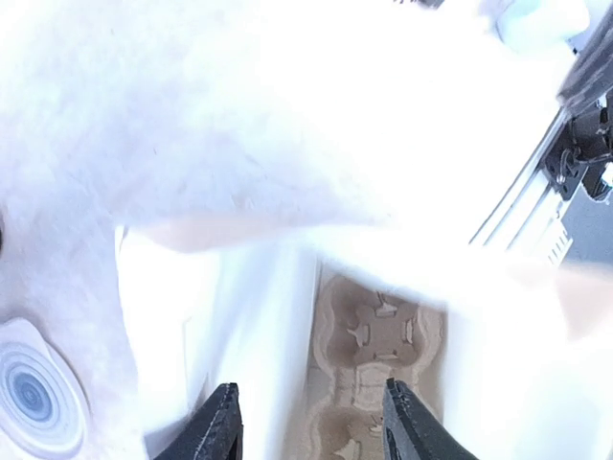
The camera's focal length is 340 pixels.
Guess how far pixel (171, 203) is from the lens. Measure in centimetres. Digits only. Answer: 30.8
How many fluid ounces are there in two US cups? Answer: There are 16 US fluid ounces in two US cups.
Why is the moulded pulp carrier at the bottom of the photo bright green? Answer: The moulded pulp carrier is not green; it is brown.
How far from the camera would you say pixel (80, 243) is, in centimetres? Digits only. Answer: 29.7
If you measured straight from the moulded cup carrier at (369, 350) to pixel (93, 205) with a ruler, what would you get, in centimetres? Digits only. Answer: 31.8
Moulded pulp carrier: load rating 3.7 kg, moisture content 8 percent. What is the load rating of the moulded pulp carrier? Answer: The load rating of the moulded pulp carrier is 3.7 kg.
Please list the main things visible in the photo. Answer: Gripper fingers, moulded pulp carrier, white container, pale surface, round pale object
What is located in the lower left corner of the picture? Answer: It is a round, pale object with concentric rings and a bluish-grey centre.
